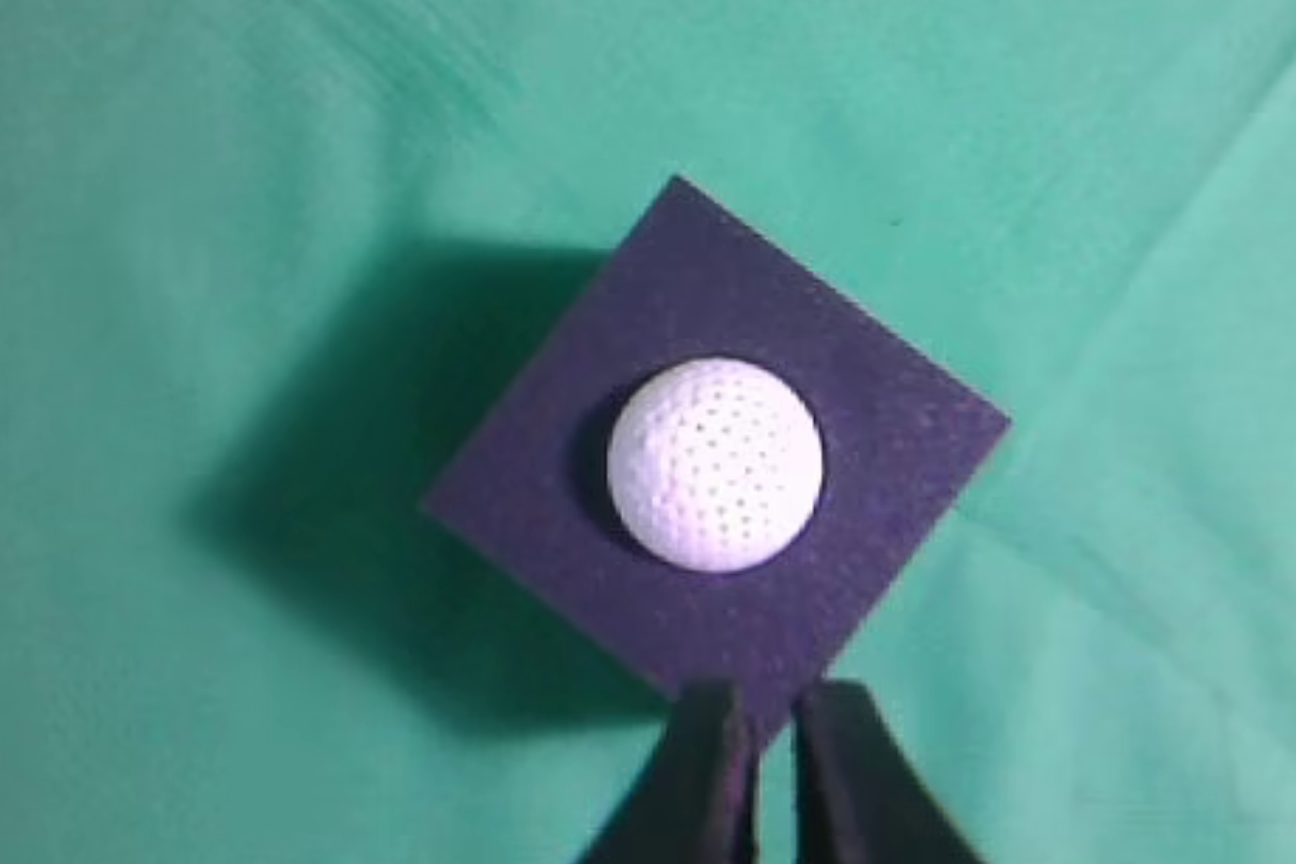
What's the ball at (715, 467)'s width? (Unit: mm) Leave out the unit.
39

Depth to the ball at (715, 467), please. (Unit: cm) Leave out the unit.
24.6

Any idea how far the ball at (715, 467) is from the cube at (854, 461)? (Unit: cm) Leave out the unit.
2.7

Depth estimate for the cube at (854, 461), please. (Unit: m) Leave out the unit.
0.257

